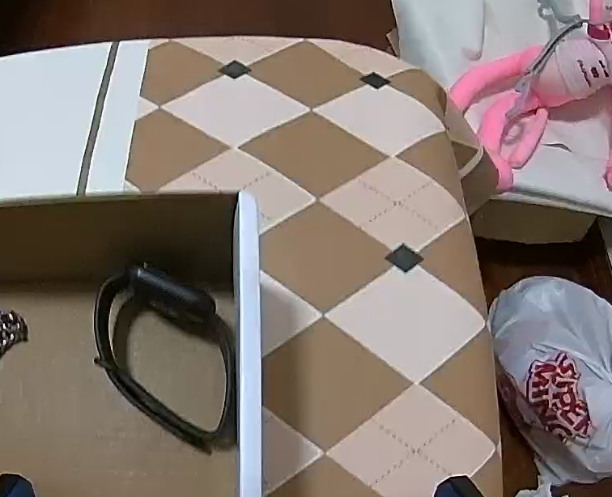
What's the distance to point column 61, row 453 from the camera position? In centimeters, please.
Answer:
17.7
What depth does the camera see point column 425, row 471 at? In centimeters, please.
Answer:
19.7
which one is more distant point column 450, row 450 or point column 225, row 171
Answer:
point column 225, row 171
